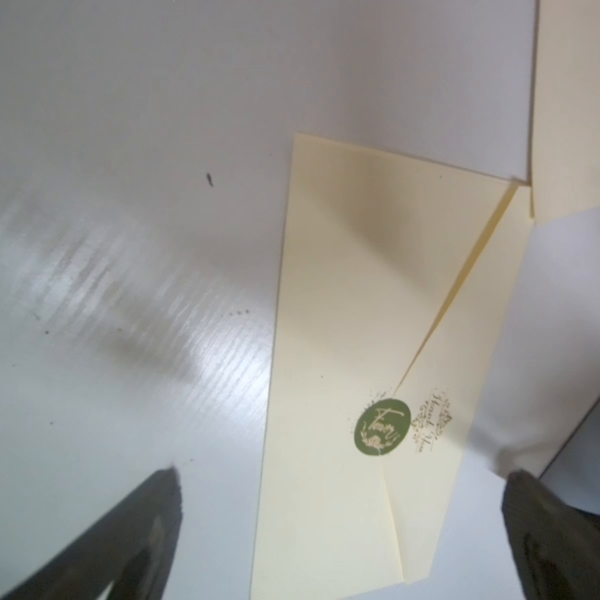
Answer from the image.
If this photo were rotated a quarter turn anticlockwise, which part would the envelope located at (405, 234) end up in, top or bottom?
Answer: top
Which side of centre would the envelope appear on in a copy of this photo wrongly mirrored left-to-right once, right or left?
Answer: left
